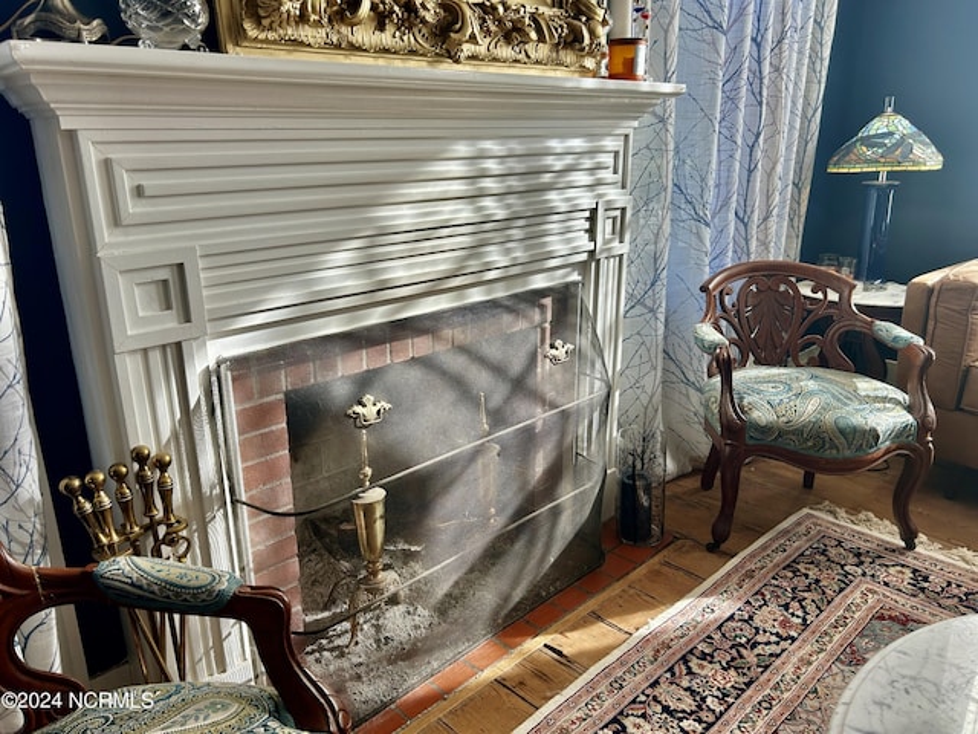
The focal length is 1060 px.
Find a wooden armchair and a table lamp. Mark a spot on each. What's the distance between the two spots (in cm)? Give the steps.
Wooden armchair: pixel (804, 383), depth ≈ 278.0 cm
Table lamp: pixel (882, 159), depth ≈ 311.0 cm
Gap across the image ≈ 72.9 cm
Depth gap = 311.0 - 278.0 = 33.0 cm
Distance = sqrt(gap across the image^2 + depth gap^2) = sqrt(72.9^2 + 33.0^2) = 80.0 cm
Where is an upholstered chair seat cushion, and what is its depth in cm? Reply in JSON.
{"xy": [816, 410], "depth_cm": 262.6}
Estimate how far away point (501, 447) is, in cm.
238.9
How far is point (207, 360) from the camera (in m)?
1.968
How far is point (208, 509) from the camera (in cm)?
201.5
